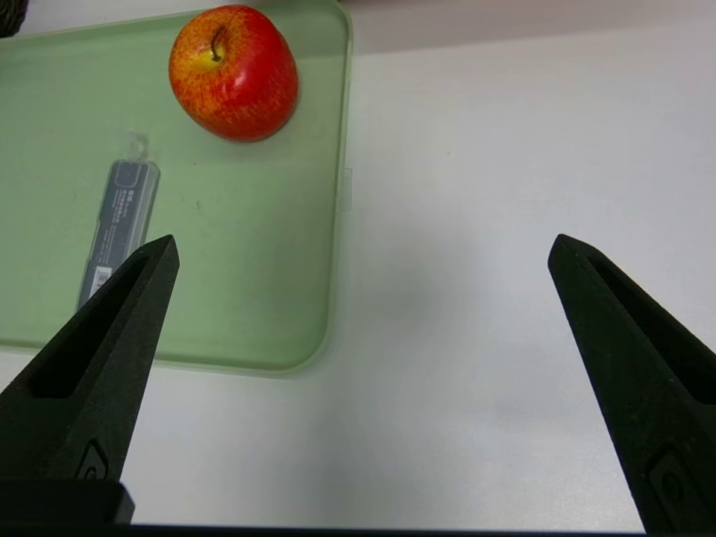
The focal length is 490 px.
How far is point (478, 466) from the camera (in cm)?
27.0
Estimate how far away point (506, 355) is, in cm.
27.8
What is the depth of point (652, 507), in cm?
7.5
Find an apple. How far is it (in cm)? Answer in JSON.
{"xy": [235, 80], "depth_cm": 28.4}
